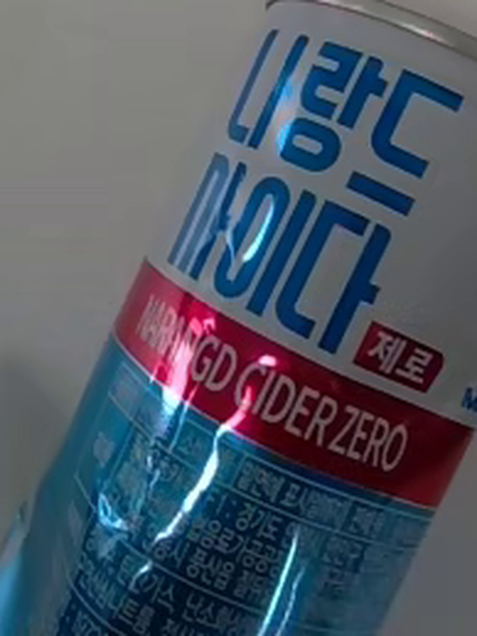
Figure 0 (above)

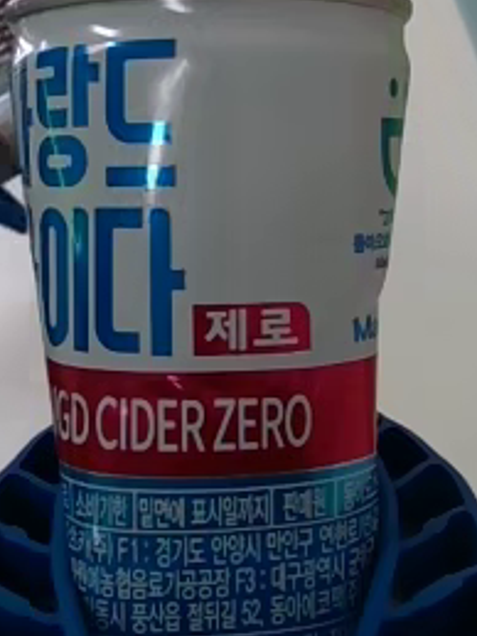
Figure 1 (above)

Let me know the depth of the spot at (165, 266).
Measured from the camera, the spot at (165, 266) is 4.1 inches away.

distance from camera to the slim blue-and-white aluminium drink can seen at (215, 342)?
From where the picture was taken, the slim blue-and-white aluminium drink can seen at (215, 342) is about 4.2 inches away.

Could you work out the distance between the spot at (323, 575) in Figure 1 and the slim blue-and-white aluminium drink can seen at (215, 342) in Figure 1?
The straight-line distance between the spot at (323, 575) in Figure 1 and the slim blue-and-white aluminium drink can seen at (215, 342) in Figure 1 is 1.2 inches.

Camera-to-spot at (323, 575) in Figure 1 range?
Along the camera's viewing axis, the spot at (323, 575) in Figure 1 is 4.5 inches out.

